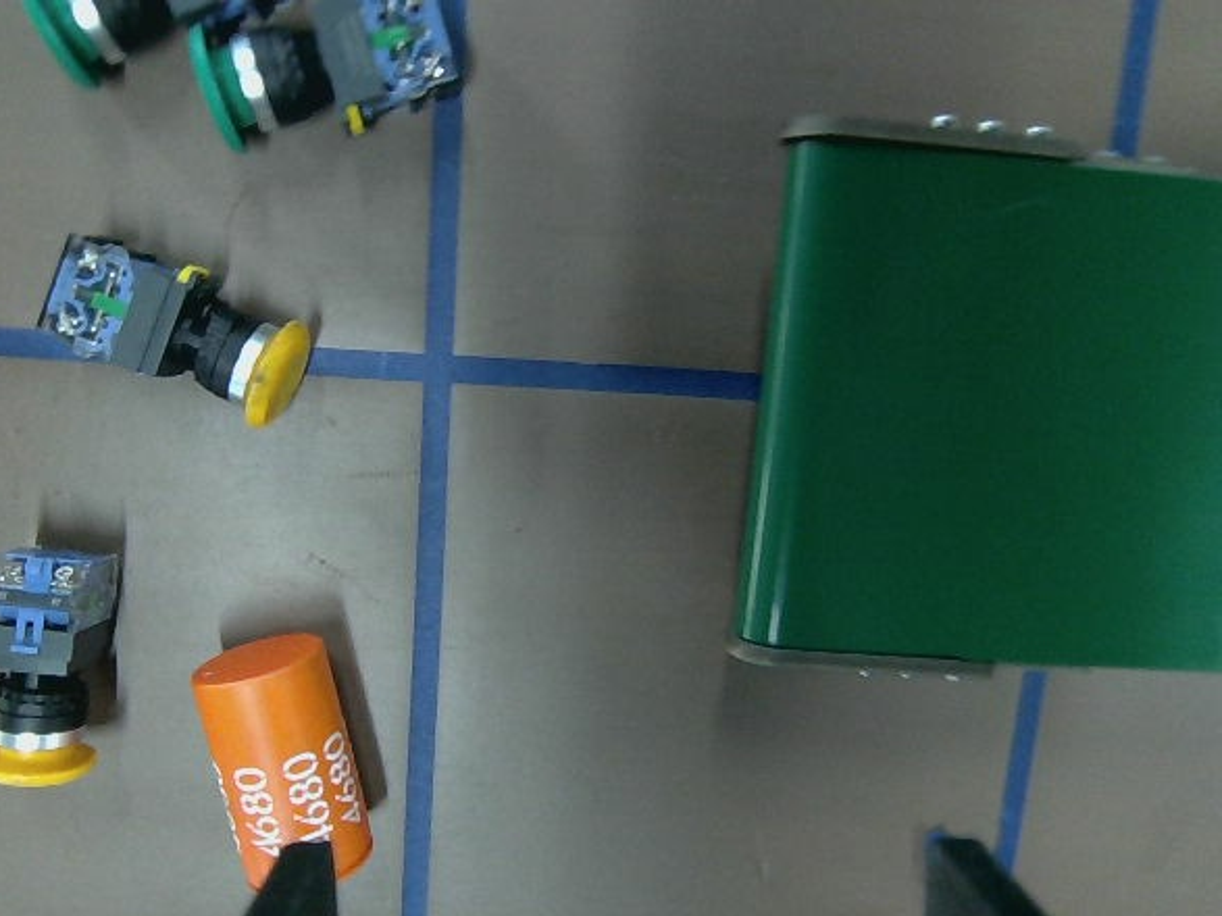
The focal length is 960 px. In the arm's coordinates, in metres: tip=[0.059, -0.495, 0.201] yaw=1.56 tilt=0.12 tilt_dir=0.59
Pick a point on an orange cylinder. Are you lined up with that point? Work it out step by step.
Orange cylinder: pixel (267, 696)
Spot straight below the gripper: (559, 550)
Offset right in the picture ≈ -0.100 m
Offset up in the picture ≈ -0.036 m
Picture right, in the arm's axes = (cos(yaw), sin(yaw)) = (cos(1.56), sin(1.56)) = (0.011, 1.000)
Picture up, in the arm's axes = (-sin(yaw), cos(yaw)) = (-1.000, 0.011)
Move = offset right × picture right + offset up × picture up = -0.100 × (0.011, 1.000) + (-0.036) × (-1.000, 0.011) = (0.035, -0.100) m
Target = tip + move = (0.059, -0.495) + (0.035, -0.100) = (0.094, -0.595) m
Distance to move = √(0.035² + (-0.100)²) = 0.106 m
Lined up (within 0.02 m)? 0.106 ≥ 0.02, so no
